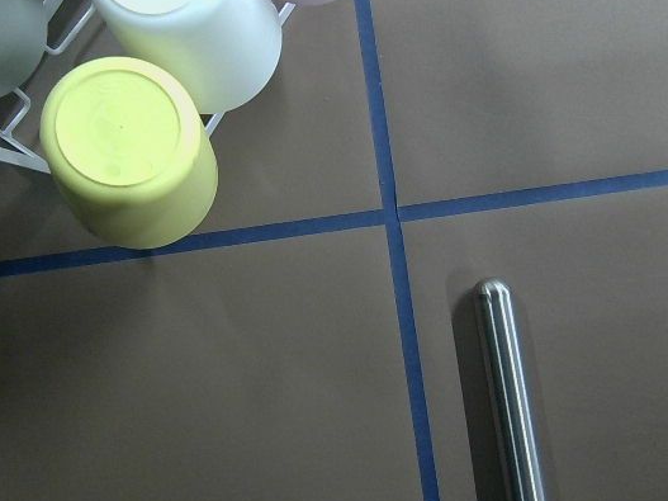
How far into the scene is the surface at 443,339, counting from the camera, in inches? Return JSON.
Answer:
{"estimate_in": 14.6}
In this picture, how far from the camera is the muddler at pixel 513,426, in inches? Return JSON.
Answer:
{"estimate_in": 13.9}
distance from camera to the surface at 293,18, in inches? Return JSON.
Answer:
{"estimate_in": 14.6}
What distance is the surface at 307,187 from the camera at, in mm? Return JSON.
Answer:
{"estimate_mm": 370}
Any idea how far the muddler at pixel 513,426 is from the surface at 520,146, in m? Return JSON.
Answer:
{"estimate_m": 0.171}
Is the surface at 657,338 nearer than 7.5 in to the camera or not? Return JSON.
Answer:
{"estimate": false}
